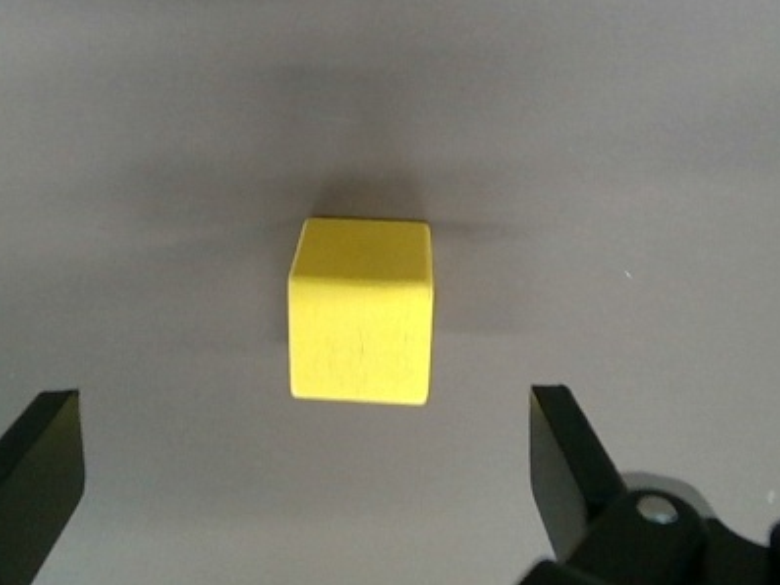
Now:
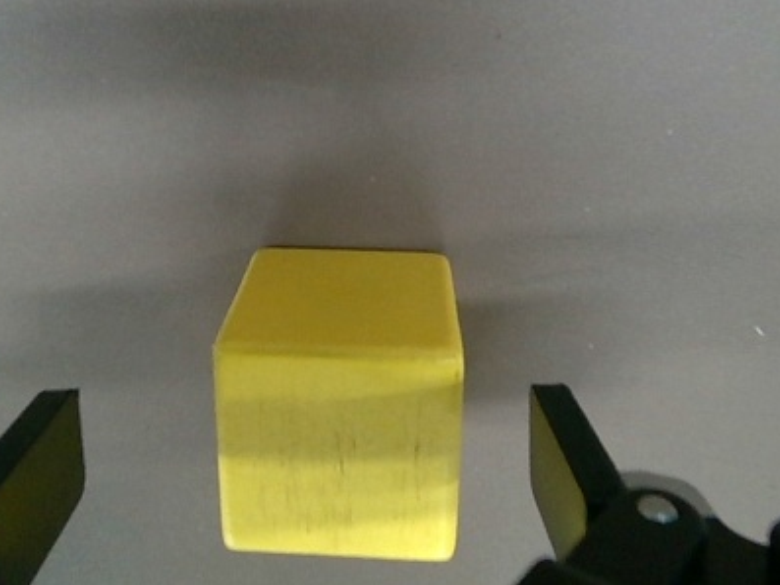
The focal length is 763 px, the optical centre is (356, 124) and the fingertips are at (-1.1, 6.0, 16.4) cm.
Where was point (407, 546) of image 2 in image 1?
[400, 394]
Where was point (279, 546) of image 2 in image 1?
[324, 394]
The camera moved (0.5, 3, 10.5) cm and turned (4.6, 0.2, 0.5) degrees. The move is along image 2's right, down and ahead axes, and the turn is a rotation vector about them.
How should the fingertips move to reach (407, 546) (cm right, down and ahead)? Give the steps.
In image 1: (400, 394)
Lens distortion: small
Without the rotation = (400, 394) rotated by (-4.6, -0.2, -0.5) degrees = (401, 465)
Shift in y = 465 - 546 = -81 px
Pixels from centre = 465 - 124 = 341 px
Depth = (focal length * move down - pixels from centre * move ahead) / shift = (763 * 3 - 341 * 10.5) / (-81) = (2289 - 3580.5) / (-81) = -1291.5 / (-81) = 15.9 cm
Right of the camera = (x - centre x) * depth / focal length = (407 - 356) * 15.9 / 763 = 1.1 cm
Down from the camera = (y - centre y) * depth / focal length = (546 - 124) * 15.9 / 763 = 8.8 cm
From the fingertips = (right, down, depth) - fingertips = (1.1, 8.8, 15.9) - (-1.1, 6.0, 16.4) = (2.2, 2.8, -0.5) cm
If I closed now, would that point be between the fingertips? no
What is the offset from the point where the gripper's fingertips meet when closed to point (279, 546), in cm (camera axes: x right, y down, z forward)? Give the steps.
In image 1: (324, 394)
Lens distortion: small
Without the rotation = (324, 394) rotated by (-4.6, -0.2, -0.5) degrees = (323, 465)
Shift in y = 465 - 546 = -81 px
Pixels from centre = 465 - 124 = 341 px
Depth = (focal length * move down - pixels from centre * move ahead) / shift = (763 * 3 - 341 * 10.5) / (-81) = (2289 - 3580.5) / (-81) = -1291.5 / (-81) = 15.9 cm
Right of the camera = (x - centre x) * depth / focal length = (279 - 356) * 15.9 / 763 = -1.6 cm
Down from the camera = (y - centre y) * depth / focal length = (546 - 124) * 15.9 / 763 = 8.8 cm
From the fingertips = (right, down, depth) - fingertips = (-1.6, 8.8, 15.9) - (-1.1, 6.0, 16.4) = (-0.5, 2.8, -0.5) cm
If I closed now, would that point be between the fingertips? no
